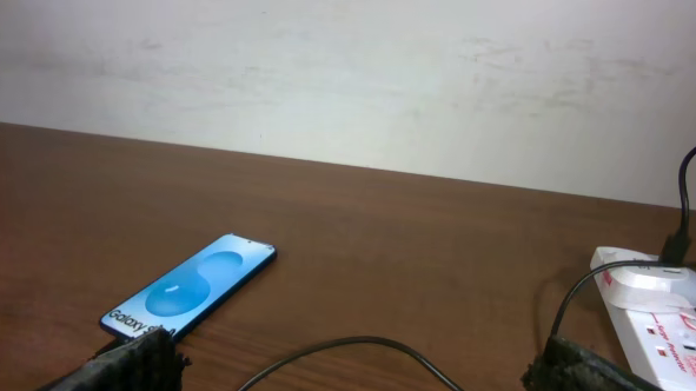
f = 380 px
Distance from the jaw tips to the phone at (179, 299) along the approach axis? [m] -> 0.205 metres
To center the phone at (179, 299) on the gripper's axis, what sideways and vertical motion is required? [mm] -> left: 164 millimetres and down: 144 millimetres
